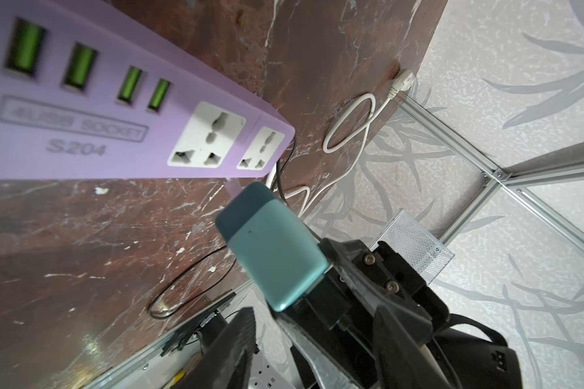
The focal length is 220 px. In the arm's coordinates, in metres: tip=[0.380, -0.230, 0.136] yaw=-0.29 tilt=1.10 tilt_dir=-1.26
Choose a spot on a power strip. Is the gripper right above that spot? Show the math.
Power strip: pixel (114, 106)
Spot straight below the gripper: (312, 316)
Offset right in the image ≈ 0.006 m (measured parallel to the ground, though from here the point appears left of the landing spot)
Offset up in the image ≈ 0.045 m
Image right, in the arm's axes = (cos(yaw), sin(yaw)) = (cos(-0.29), sin(-0.29)) = (0.958, -0.286)
Image up, in the arm's axes = (-sin(yaw), cos(yaw)) = (0.286, 0.958)
Move = offset right × image right + offset up × image up = 0.006 × (0.958, -0.286) + 0.045 × (0.286, 0.958) = (0.019, 0.041) m
Target = tip + move = (0.380, -0.230) + (0.019, 0.041) = (0.399, -0.189) m
Length of the move = √(0.019² + 0.041²) = 0.045 m
Lined up (within 0.02 m)? 0.045 ≥ 0.02, so no
